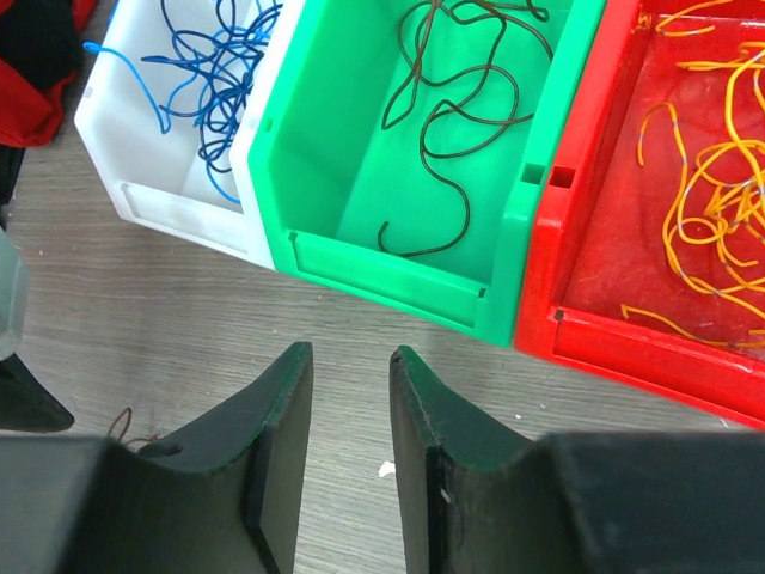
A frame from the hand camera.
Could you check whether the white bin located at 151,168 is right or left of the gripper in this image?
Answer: left
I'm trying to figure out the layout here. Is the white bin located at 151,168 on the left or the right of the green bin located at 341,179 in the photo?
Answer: left
